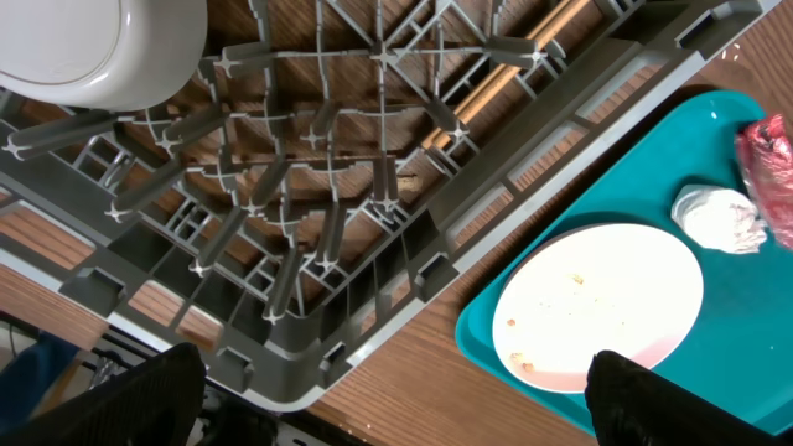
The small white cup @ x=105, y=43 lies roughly 189 mm from the fingertips.
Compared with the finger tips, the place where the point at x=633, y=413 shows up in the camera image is lower.
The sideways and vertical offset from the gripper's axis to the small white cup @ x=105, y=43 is 128 mm left and 66 mm up.
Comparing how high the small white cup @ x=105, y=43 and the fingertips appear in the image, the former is higher.
